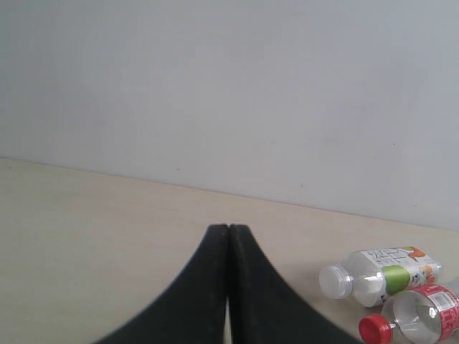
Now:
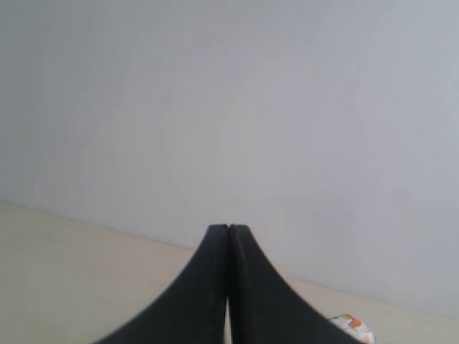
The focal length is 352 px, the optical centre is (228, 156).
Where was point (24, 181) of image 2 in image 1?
[66, 142]
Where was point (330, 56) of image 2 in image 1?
out of view
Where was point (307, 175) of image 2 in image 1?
[347, 104]
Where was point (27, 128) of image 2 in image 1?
[59, 89]
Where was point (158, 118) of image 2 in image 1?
[184, 63]
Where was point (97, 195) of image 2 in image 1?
[137, 148]
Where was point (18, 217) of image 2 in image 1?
[67, 176]
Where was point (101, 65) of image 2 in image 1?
[118, 13]
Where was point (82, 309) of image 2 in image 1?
[138, 253]
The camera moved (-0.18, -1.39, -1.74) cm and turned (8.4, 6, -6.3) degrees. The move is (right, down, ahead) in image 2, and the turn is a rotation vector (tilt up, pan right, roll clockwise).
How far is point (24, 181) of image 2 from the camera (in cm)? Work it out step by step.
Same point in image 1: (66, 142)
Lens distortion: small
With the camera's turn undone = (66, 142) rotated by (-8.4, -6, 6.3) degrees = (18, 173)
Disparity in y = 173 − 181 = -8 px, too small to triangulate
Depth by eye ≈ 65.2 cm
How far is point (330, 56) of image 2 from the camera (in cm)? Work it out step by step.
Same point in image 1: out of view, so can't triangulate
Depth by eye ≈ 64.8 cm
